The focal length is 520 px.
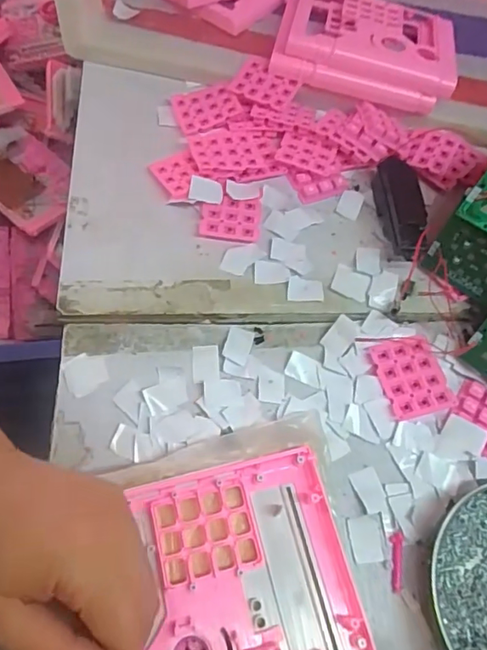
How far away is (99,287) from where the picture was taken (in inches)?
15.69

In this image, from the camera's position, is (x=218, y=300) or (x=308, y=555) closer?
(x=308, y=555)

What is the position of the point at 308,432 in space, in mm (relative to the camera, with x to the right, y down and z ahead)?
(43, 72, 357)

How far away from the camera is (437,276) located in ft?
1.406

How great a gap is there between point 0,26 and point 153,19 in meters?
0.420

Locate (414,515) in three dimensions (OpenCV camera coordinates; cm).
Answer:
(11.7, 13.0, 36.9)

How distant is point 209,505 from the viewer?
0.328 metres

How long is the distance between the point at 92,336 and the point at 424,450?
0.856 ft

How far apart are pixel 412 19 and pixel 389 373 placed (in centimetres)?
39.4

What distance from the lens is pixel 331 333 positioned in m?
0.415

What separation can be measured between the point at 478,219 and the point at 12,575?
14.44 inches

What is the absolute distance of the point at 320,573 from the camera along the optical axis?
12.81 inches

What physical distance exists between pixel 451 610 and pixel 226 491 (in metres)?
0.162

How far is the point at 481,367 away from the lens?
40.7 cm

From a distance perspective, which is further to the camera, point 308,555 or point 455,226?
point 455,226

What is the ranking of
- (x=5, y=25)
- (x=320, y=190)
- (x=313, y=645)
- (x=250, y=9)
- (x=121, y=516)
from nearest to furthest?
(x=121, y=516), (x=313, y=645), (x=320, y=190), (x=250, y=9), (x=5, y=25)

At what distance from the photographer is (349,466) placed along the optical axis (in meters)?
0.380

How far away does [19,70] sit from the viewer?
2.623ft

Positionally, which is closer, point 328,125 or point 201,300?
point 201,300

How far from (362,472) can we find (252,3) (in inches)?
18.45

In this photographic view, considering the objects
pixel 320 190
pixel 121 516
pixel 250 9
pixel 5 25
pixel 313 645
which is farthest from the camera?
pixel 5 25

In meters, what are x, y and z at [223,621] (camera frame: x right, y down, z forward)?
(-0.011, 0.167, 0.306)

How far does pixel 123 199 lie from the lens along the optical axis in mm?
436
